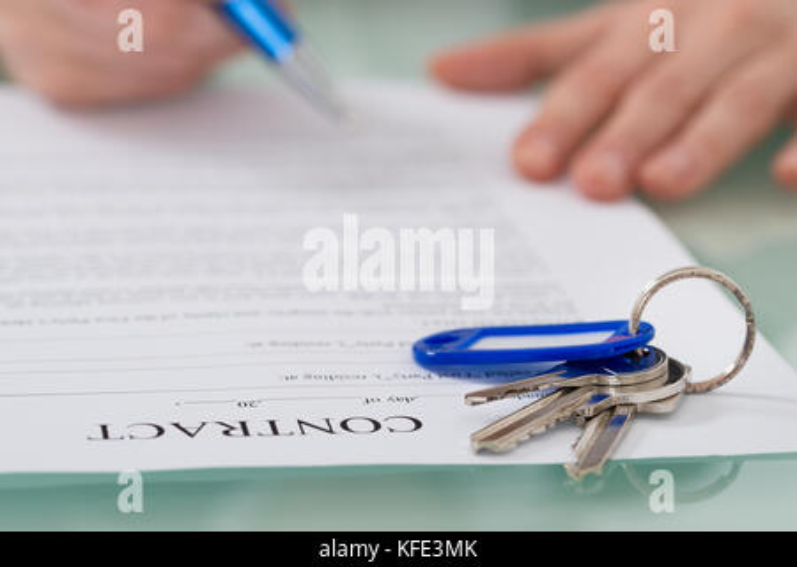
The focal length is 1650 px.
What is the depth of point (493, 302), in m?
0.423
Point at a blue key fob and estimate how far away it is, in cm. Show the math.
Position in the image: (530, 344)
Edges: (413, 351), (654, 333)
Size in the image = sqrt((654 - 413)^2 + (351 - 333)^2) = 242 px
Real size: about 5.6 cm
Distance from the camera = focal length * real size / size in the image = 1650 * 5.6 / 242 = 38.2 cm
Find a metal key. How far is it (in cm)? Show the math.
Position in the image: (572, 408)
Edges: (472, 438), (686, 374)
Size in the image = sqrt((686 - 472)^2 + (438 - 374)^2) = 223 px
Real size: about 4.8 cm
Distance from the camera = focal length * real size / size in the image = 1650 * 4.8 / 223 = 35.5 cm
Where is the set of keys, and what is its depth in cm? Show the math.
Position in the image: (580, 374)
Edges: (424, 364), (750, 353)
Size in the image = sqrt((750 - 424)^2 + (364 - 353)^2) = 326 px
Real size: about 7.2 cm
Distance from the camera = focal length * real size / size in the image = 1650 * 7.2 / 326 = 36.4 cm
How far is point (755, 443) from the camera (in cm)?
35.2
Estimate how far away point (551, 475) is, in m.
0.346
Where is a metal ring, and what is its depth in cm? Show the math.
Position in the image: (721, 282)
Edges: (663, 275), (744, 364)
Size in the image = sqrt((744 - 663)^2 + (364 - 275)^2) = 120 px
Real size: about 2.6 cm
Distance from the camera = focal length * real size / size in the image = 1650 * 2.6 / 120 = 35.8 cm
